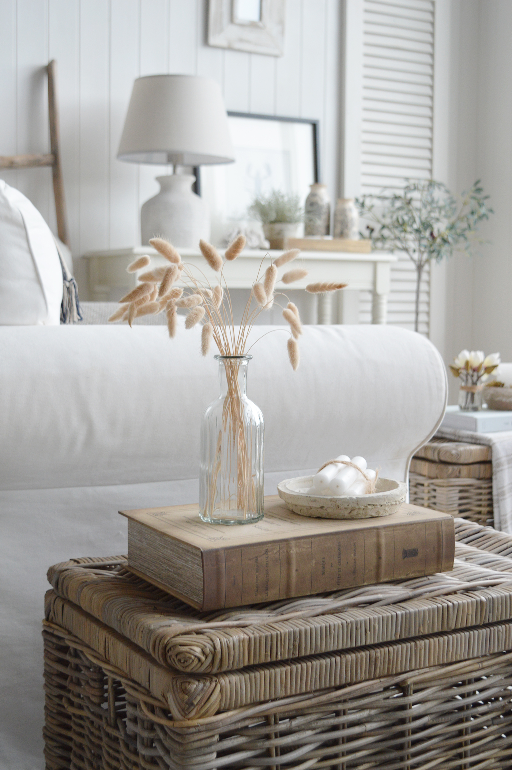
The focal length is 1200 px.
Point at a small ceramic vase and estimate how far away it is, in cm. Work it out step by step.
Position in the image: (317, 211)
Edge pixels: (316, 235), (319, 183)
Size in the image = sqrt((319 - 316)**2 + (235 - 183)**2) = 52 px
Actual size ~ 16.0 cm
Distance = focal length * actual size / size in the image = 1200 * 16.0 / 52 = 369.2 cm
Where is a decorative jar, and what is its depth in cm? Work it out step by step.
Position in the image: (232, 450)
Edge pixels: (230, 523), (233, 357)
Size in the image = sqrt((233 - 230)**2 + (523 - 357)**2) = 166 px
Actual size ~ 20.0 cm
Distance = focal length * actual size / size in the image = 1200 * 20.0 / 166 = 144.6 cm
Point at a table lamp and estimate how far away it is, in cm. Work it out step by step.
Position in the image: (176, 142)
Edge pixels: (176, 75), (176, 244)
Size in the image = 244 - 75 = 169 px
Actual size ~ 45.2 cm
Distance = focal length * actual size / size in the image = 1200 * 45.2 / 169 = 320.9 cm
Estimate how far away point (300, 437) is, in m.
1.744
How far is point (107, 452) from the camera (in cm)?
162.5
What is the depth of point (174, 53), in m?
3.599
